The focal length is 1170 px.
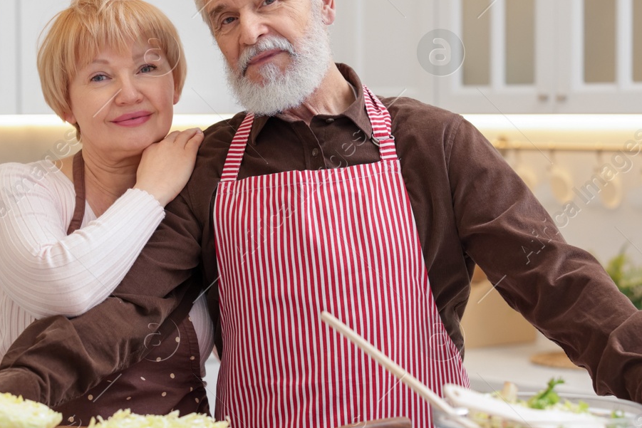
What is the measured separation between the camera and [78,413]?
1.82 m

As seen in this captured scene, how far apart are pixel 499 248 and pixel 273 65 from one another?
45 cm

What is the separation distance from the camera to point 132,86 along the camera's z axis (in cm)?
185

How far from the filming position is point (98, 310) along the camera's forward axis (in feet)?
5.56

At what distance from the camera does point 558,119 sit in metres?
3.35

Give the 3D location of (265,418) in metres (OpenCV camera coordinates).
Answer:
(-0.09, 0.32, 1.85)

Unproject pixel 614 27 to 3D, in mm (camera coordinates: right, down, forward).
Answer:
(715, -455, 2855)

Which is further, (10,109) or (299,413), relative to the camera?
(10,109)

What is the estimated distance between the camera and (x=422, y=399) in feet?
6.02

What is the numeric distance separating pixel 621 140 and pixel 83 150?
1.76 metres

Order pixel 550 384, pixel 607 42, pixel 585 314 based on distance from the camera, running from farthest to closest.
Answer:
pixel 607 42, pixel 585 314, pixel 550 384

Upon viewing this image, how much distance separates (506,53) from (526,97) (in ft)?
0.46

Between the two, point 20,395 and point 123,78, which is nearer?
point 20,395

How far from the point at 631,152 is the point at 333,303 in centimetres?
162

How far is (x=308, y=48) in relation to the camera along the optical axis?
1.88 meters

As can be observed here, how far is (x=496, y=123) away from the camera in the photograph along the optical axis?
3415 millimetres

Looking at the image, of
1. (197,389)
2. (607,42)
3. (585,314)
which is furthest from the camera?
(607,42)

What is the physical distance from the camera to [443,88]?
3.17 meters

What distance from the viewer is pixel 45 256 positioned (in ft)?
5.42

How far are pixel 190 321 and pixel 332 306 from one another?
25 centimetres

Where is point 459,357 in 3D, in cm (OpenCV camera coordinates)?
(22, 23, 191)

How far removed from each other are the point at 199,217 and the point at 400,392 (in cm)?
42

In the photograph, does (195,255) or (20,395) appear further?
(195,255)
